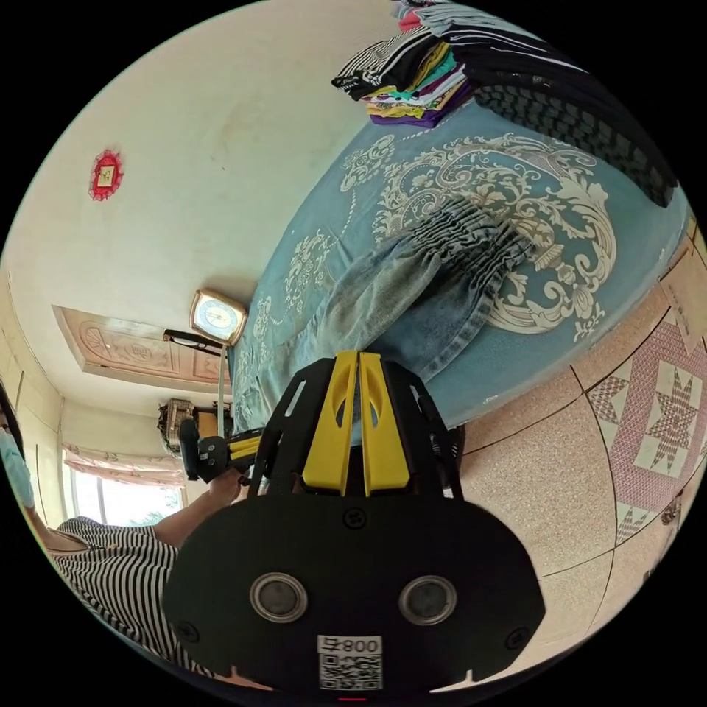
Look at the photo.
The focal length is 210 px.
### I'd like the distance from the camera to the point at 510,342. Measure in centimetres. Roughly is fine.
18cm, roughly.

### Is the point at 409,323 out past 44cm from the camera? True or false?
false

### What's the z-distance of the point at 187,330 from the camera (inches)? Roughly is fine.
Approximately 45in.

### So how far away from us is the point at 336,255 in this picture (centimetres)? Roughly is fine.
Somewhere near 46cm.

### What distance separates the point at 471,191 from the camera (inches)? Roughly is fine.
The point at 471,191 sits about 8in away.

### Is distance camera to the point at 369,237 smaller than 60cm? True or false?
true

